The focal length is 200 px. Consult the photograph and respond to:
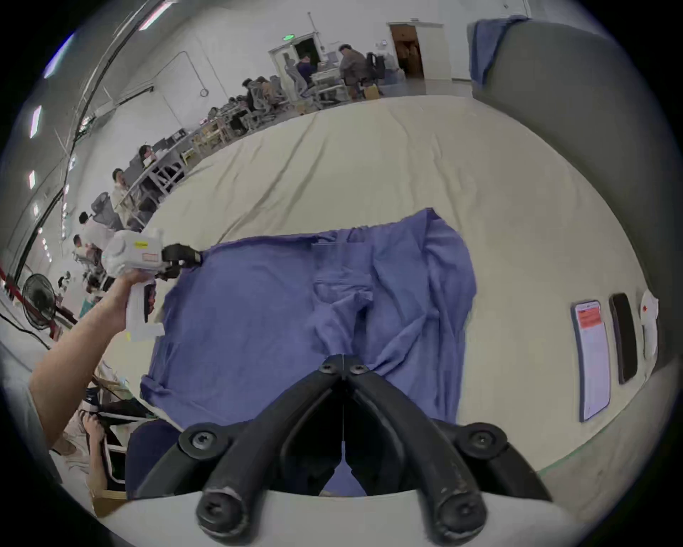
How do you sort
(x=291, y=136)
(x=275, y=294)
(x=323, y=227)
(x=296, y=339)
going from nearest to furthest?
(x=296, y=339)
(x=275, y=294)
(x=323, y=227)
(x=291, y=136)

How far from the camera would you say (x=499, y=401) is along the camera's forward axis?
5.63 inches

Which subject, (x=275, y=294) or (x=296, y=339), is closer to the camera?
(x=296, y=339)

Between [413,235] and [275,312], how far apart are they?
19.4 cm

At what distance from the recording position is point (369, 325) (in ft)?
0.606

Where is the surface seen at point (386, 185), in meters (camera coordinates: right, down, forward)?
(0.086, -0.171, 0.361)

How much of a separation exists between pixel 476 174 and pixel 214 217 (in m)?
0.659

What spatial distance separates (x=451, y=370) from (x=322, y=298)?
14.6 cm

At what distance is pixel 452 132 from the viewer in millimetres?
445

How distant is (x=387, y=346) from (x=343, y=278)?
0.287ft

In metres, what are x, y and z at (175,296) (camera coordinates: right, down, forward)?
(-0.354, 0.049, 0.335)

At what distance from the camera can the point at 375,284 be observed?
20.6 cm

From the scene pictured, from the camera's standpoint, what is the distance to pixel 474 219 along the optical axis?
269 mm

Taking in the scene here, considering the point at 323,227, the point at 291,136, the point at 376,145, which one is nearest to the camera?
the point at 323,227

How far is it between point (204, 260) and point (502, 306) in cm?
51.7

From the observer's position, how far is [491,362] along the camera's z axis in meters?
0.168

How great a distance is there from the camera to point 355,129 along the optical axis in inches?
22.50

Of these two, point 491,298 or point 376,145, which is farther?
point 376,145

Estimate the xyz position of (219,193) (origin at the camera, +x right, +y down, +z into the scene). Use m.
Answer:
(-0.414, -0.272, 0.574)

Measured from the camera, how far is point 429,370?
15.1 cm

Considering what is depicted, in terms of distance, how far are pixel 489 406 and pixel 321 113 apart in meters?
1.263

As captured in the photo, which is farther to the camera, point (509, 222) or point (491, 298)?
point (509, 222)

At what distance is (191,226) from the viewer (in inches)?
20.29
